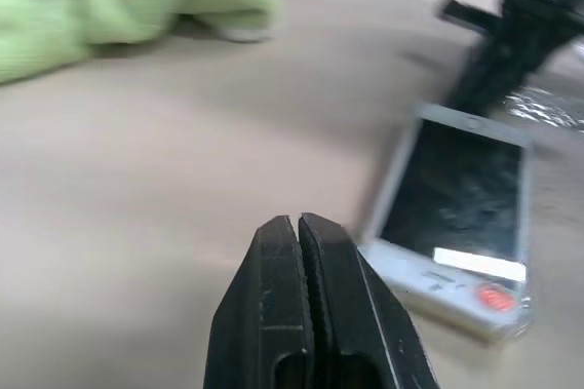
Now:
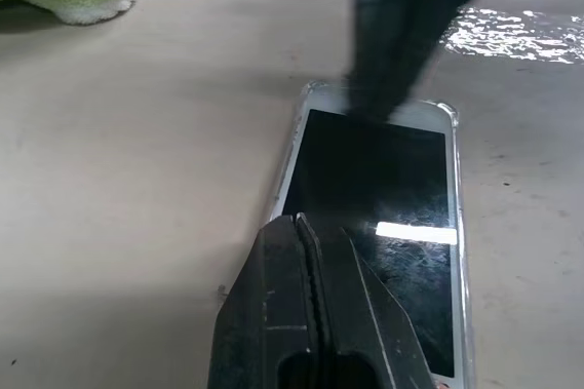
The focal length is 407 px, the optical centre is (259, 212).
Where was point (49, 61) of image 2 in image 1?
[213, 61]
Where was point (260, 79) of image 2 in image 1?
[367, 101]
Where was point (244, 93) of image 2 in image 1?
[356, 108]
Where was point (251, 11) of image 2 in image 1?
[360, 55]
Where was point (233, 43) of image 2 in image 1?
[347, 74]
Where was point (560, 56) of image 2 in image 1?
out of view
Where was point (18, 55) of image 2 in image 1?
[191, 54]
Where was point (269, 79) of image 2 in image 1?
[374, 103]
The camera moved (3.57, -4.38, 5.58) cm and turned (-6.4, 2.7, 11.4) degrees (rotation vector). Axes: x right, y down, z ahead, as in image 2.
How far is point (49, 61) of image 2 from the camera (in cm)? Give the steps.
Match in image 1: (213, 61)
Lens distortion: small
Corrected for the turn = (213, 61) rotated by (6.4, -2.7, -11.4) degrees = (155, 21)
Shift in x = 155 − 49 = 106 px
Pixels from centre = 155 − 259 = -104 px
Depth = (focal length × move right − pixels from centre × move ahead) ÷ shift = (407 × 3.57 − (-104) × 5.58) ÷ 106 = (1452.99 − (-580.32)) ÷ 106 = 2033.31 ÷ 106 = 19.2 cm
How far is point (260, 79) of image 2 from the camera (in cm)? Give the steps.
Match in image 1: (367, 101)
Lens distortion: small
Corrected for the turn = (367, 101) rotated by (6.4, -2.7, -11.4) degrees = (321, 34)
Shift in x = 321 − 260 = 61 px
Pixels from centre = 321 − 259 = 62 px
Depth = (focal length × move right − pixels from centre × move ahead) ÷ shift = (407 × 3.57 − 62 × 5.58) ÷ 61 = (1452.99 − 345.96) ÷ 61 = 1107.03 ÷ 61 = 18.1 cm
